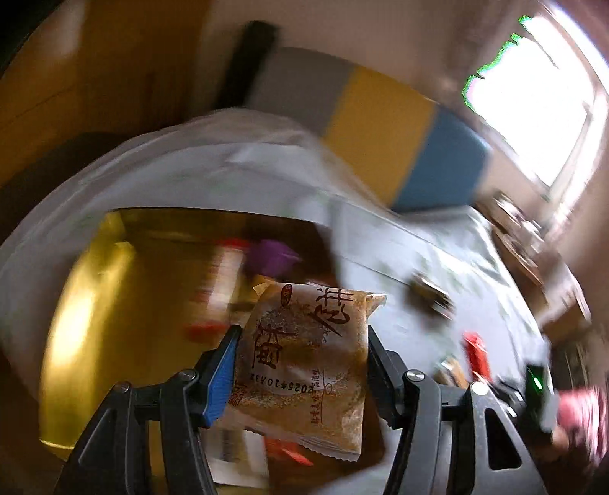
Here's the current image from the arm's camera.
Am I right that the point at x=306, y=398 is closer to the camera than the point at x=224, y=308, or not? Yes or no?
yes
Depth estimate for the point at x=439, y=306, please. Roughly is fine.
13 inches
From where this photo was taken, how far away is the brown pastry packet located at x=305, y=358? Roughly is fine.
3 inches
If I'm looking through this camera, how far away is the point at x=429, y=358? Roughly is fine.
11 inches
